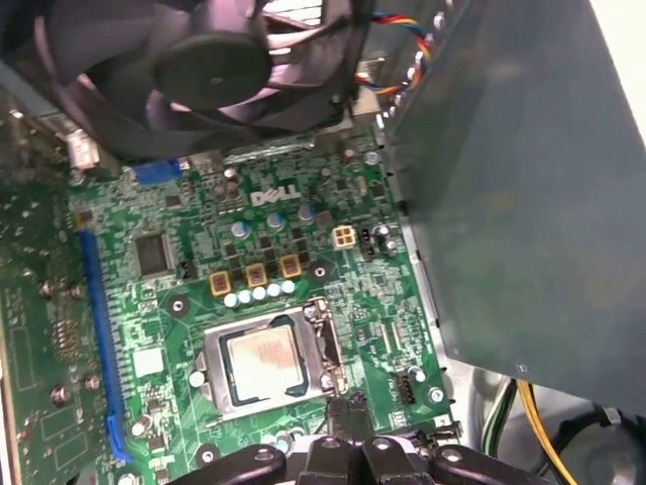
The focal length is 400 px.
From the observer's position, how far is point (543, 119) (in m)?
0.108

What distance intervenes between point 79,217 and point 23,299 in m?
0.067

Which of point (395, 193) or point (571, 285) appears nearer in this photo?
point (571, 285)

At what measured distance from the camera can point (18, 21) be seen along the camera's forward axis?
0.301 ft

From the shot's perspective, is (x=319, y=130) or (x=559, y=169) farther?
(x=319, y=130)

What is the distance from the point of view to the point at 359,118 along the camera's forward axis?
206mm

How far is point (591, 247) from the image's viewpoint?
0.102 meters

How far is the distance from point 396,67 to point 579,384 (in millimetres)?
150

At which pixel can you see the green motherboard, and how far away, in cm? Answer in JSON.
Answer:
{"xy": [152, 304], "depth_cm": 20.4}

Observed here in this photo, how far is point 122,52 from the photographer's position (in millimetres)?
114

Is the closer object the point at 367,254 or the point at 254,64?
the point at 254,64

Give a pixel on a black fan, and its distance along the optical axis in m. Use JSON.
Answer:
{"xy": [203, 61], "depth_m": 0.113}

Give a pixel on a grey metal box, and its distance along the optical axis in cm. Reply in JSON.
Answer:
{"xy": [525, 202], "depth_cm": 12.4}

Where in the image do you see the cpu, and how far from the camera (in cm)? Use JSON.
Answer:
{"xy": [264, 362], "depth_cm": 19.7}

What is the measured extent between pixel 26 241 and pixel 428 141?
0.171m

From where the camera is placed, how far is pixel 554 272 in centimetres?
11.8

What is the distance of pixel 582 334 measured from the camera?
112mm

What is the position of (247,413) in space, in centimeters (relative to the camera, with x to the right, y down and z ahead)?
(-3.7, 8.1, 19.5)

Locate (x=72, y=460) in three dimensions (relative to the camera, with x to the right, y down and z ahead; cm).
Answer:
(-9.5, 8.1, 14.9)

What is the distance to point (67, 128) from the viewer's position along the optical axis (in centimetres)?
18.7

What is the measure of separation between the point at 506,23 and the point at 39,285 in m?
0.184
